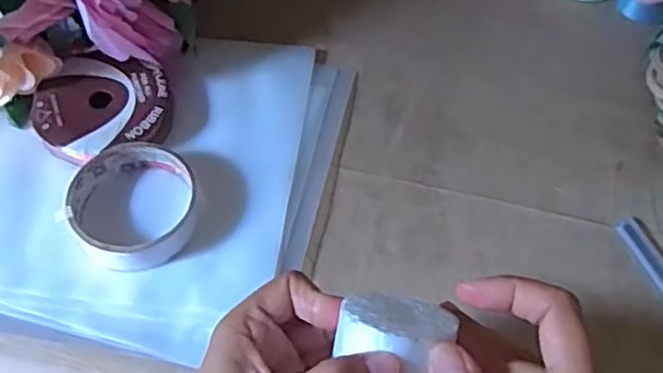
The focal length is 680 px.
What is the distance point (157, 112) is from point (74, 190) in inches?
3.11

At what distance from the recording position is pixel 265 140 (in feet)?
1.61

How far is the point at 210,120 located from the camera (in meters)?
0.50

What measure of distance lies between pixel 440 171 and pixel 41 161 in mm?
279

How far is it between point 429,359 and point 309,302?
2.53 inches

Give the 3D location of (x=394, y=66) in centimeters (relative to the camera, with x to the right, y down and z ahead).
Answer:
(5.0, -9.5, 54.0)

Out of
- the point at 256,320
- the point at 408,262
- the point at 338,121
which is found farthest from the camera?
the point at 338,121

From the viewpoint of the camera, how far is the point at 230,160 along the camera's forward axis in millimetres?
480

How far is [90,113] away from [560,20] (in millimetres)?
385

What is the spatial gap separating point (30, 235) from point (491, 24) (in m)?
0.39

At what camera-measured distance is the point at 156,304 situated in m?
0.42

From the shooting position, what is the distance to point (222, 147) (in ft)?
1.59

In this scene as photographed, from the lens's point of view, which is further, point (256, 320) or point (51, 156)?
point (51, 156)

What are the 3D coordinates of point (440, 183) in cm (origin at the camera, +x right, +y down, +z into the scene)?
(7.6, -0.2, 47.8)

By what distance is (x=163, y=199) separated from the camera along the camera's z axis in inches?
18.34

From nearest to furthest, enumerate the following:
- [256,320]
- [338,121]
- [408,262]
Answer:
1. [256,320]
2. [408,262]
3. [338,121]

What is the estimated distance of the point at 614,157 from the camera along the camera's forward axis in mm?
496

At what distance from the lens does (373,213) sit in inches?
18.16

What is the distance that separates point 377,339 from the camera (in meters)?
0.27

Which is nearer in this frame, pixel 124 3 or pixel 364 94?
pixel 124 3

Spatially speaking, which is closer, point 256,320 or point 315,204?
point 256,320

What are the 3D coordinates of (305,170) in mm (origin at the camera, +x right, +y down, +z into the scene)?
(-18, -11, 474)

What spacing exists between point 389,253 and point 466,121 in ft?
0.42
